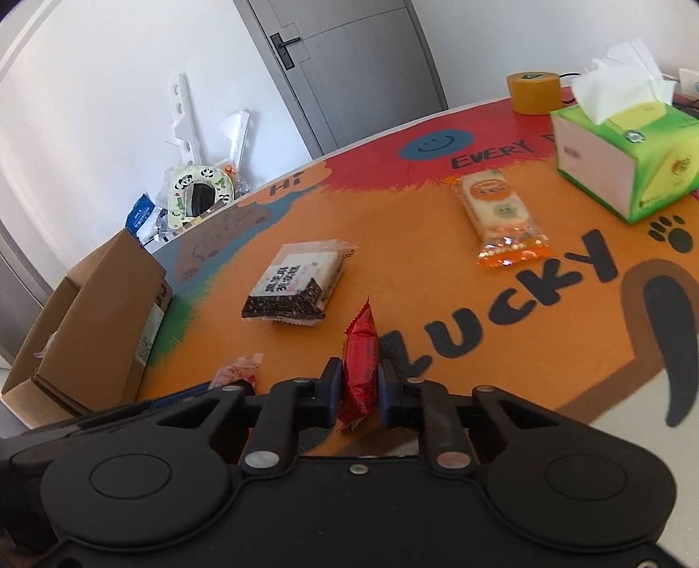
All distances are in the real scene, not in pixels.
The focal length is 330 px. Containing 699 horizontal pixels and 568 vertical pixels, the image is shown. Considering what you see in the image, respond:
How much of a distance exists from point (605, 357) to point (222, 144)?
1.958m

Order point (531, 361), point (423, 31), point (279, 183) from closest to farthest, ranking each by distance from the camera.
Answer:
point (531, 361)
point (279, 183)
point (423, 31)

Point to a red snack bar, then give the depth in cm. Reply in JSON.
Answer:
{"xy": [361, 372], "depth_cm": 12.9}

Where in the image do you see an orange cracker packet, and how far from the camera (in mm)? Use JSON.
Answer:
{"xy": [500, 216], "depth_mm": 191}

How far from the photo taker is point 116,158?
1.510 m

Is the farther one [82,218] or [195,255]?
[82,218]

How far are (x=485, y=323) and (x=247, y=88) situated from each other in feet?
6.024

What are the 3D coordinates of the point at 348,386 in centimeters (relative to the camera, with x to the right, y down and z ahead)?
(-0.4, 3.8, 12.4)

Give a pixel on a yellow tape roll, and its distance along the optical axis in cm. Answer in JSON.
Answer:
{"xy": [535, 92], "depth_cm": 32.5}

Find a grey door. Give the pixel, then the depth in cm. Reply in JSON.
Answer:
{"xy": [350, 66], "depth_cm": 148.3}

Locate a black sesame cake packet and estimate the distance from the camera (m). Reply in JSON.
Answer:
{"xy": [297, 284], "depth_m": 0.205}

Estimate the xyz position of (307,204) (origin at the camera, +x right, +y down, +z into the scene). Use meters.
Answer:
(-0.060, -0.098, 0.369)

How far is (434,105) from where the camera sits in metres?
1.684

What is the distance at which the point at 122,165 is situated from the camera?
1.549 meters

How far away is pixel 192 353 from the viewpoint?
25.2 centimetres

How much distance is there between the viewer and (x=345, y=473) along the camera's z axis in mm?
54

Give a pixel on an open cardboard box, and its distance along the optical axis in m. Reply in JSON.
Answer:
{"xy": [96, 315], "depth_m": 0.214}

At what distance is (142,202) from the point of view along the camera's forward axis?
168.4 cm

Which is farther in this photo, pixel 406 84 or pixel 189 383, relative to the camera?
pixel 406 84

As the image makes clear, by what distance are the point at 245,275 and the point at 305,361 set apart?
0.144m

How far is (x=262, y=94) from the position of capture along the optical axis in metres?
1.504

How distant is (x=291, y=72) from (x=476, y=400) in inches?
73.45

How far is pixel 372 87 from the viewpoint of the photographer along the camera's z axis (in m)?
1.579
